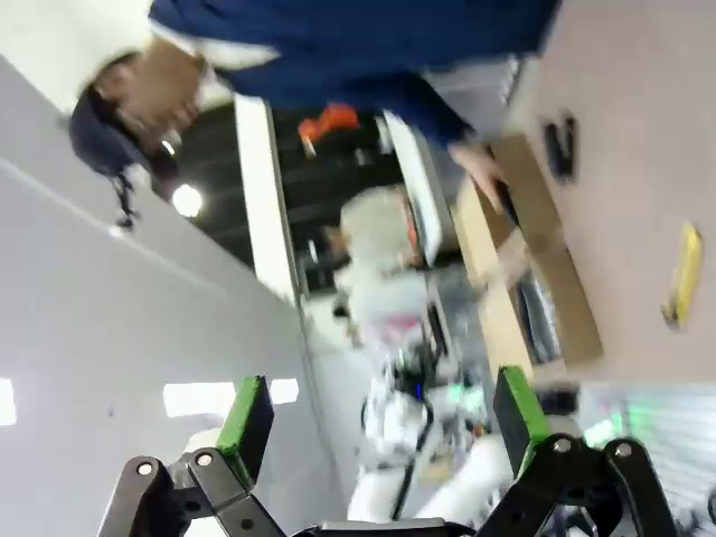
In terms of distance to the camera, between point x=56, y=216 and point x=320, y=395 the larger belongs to point x=320, y=395.
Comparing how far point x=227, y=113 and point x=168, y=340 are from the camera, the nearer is point x=168, y=340.
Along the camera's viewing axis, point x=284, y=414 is 4.5 m out.
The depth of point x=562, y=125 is 0.6 m.
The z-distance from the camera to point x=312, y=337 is 6.3 m.
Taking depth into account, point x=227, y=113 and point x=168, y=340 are 4.9 m apart.
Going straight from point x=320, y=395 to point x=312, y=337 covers 0.9 m.
